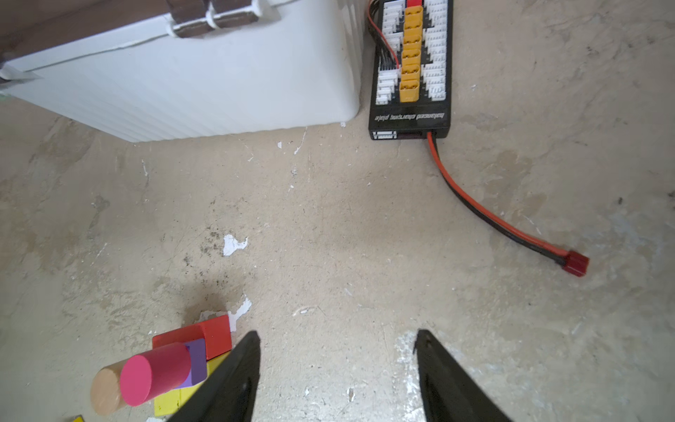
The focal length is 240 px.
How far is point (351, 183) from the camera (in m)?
0.224
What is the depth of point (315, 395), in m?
0.198
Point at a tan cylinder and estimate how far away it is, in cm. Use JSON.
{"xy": [106, 394], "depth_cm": 16.5}
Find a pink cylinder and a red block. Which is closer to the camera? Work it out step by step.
Pink cylinder: pixel (155, 371), depth ≈ 16.0 cm
Red block: pixel (212, 330), depth ≈ 21.1 cm
Depths: 16.0 < 21.1
Closer to the camera: pink cylinder
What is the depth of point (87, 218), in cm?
32.1
